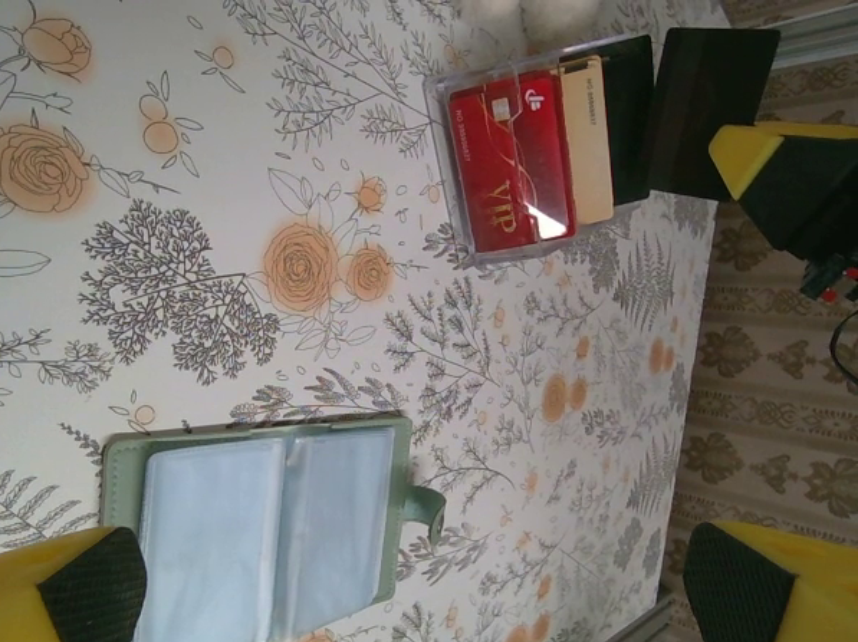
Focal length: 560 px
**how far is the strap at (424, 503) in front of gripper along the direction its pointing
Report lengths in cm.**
17.6 cm.

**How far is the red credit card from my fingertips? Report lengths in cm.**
26.3 cm.

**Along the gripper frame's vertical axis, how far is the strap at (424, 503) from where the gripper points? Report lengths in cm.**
Down by 14.6 cm.

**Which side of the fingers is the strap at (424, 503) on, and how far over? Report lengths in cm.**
Right by 1.0 cm.

